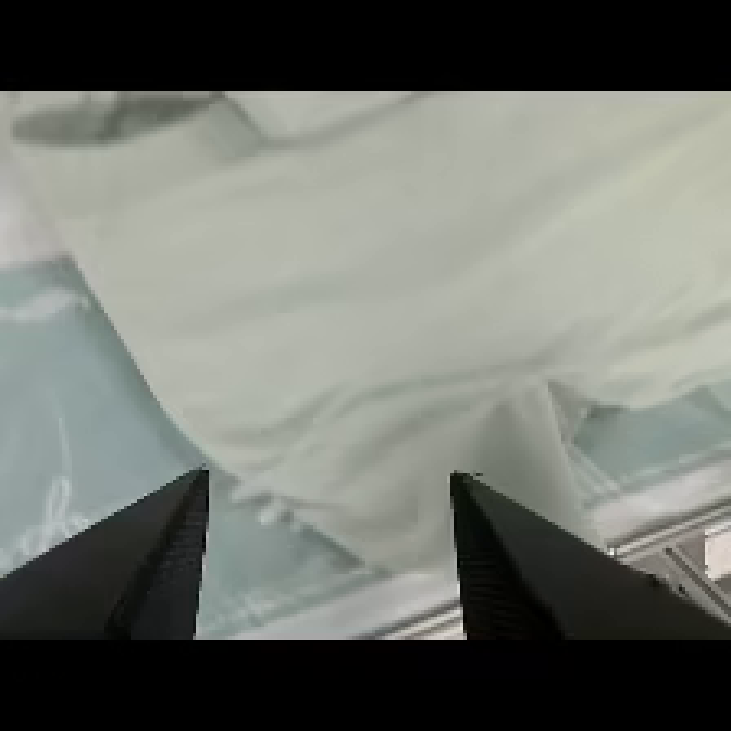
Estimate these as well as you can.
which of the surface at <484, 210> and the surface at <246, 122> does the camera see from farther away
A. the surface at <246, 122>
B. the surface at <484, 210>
B
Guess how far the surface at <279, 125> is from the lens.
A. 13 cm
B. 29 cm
B
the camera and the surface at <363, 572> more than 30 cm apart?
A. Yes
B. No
A
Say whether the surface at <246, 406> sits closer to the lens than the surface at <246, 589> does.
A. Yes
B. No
A
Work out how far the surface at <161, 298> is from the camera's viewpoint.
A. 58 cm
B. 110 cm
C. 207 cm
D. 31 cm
D
